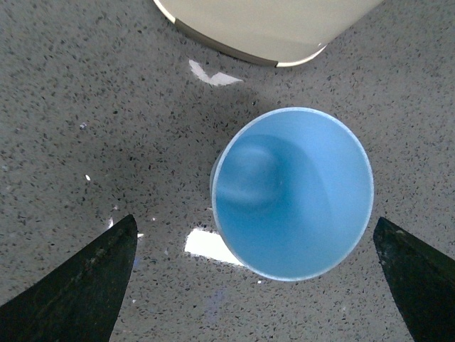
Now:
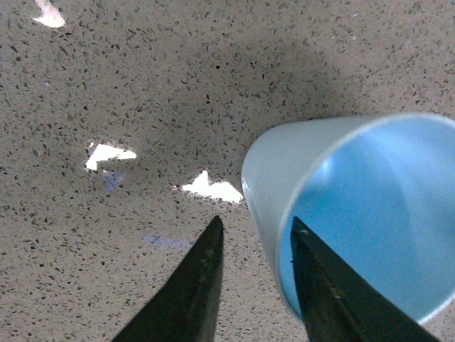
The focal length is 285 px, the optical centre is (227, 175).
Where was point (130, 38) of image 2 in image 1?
[369, 109]
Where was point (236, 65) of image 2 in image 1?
[422, 125]
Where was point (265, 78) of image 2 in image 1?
[437, 133]
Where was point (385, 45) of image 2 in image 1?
out of view
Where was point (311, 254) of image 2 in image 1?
on the gripper
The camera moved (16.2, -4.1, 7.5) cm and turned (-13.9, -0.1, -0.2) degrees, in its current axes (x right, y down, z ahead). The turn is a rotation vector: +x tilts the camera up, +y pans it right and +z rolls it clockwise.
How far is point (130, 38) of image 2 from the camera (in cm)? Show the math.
In image 1: (369, 109)
Lens distortion: small
Without the rotation = (369, 109) rotated by (13.9, 0.1, 0.2) degrees = (383, 31)
Disparity in x = 383 - 130 = 253 px
Pixels from centre = 383 - 227 = 156 px
Depth = (focal length * move right - pixels from centre * move ahead) / disparity = (285 * 16.2 - 156 * 7.5) / 253 = (4617 - 1170) / 253 = 3447 / 253 = 13.6 cm
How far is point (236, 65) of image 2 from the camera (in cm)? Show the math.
In image 1: (422, 125)
Lens distortion: small
Without the rotation = (422, 125) rotated by (13.9, 0.1, 0.2) degrees = (438, 50)
Disparity in x = 438 - 236 = 202 px
Pixels from centre = 438 - 227 = 211 px
Depth = (focal length * move right - pixels from centre * move ahead) / disparity = (285 * 16.2 - 211 * 7.5) / 202 = (4617 - 1582.5) / 202 = 3034.5 / 202 = 15.0 cm
